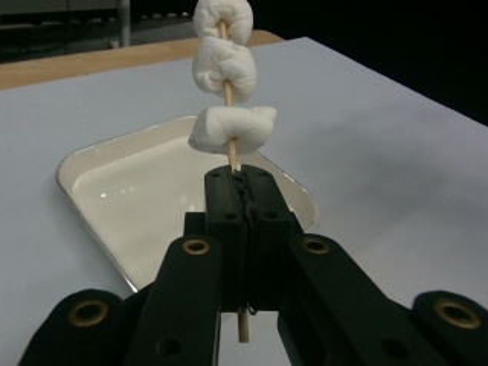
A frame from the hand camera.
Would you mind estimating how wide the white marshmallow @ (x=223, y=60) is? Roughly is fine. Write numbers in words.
Twenty-five millimetres.
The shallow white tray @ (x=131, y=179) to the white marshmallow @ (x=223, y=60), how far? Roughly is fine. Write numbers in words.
One hundred sixty-four millimetres.
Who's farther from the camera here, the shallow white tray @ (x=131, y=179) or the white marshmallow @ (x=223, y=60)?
The shallow white tray.
